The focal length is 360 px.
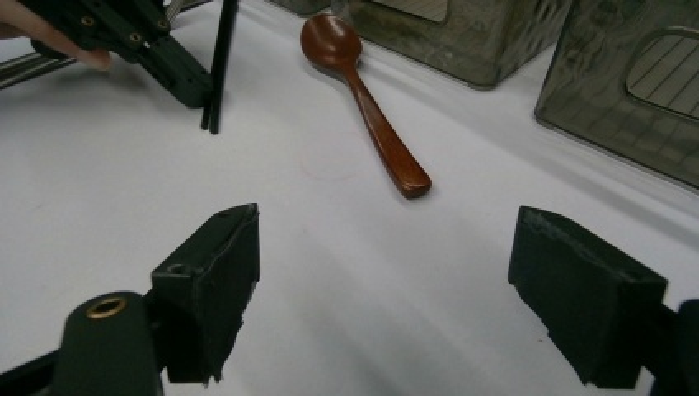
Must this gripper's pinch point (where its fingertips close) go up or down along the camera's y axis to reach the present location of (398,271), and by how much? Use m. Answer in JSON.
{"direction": "down", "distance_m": 0.024}

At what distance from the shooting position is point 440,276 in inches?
5.68

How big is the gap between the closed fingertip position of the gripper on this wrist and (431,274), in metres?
0.048

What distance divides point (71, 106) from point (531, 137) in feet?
1.018

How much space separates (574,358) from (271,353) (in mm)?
98

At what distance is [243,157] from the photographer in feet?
0.668

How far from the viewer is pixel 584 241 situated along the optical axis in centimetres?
7.5

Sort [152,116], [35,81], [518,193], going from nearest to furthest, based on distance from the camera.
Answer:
[518,193]
[152,116]
[35,81]

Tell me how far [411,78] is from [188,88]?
0.468 ft

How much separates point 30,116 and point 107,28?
0.371ft

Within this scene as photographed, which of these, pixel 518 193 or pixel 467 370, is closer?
pixel 467 370

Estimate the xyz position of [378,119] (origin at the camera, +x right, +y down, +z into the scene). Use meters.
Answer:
(0.016, -0.044, 0.201)

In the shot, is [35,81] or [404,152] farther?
[35,81]

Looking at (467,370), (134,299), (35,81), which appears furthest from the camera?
(35,81)

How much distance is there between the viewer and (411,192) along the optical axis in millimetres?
169

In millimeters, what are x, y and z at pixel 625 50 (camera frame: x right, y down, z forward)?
(117, -62, 150)

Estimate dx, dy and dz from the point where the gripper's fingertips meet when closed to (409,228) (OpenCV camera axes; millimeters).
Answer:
(18, 7, 48)

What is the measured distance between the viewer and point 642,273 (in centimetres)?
6.4

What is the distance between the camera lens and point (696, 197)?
15.6 centimetres

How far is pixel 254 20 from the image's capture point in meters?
0.323

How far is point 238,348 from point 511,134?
16.9 centimetres

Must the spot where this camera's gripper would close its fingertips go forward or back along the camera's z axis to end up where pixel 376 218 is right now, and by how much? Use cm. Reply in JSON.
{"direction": "forward", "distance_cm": 5.4}

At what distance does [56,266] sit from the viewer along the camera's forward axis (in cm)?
16.7

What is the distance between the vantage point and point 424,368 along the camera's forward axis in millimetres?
123

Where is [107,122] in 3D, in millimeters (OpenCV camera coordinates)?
(-164, -51, 242)

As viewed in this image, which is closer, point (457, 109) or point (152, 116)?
point (457, 109)

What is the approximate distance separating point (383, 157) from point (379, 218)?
1.41 inches
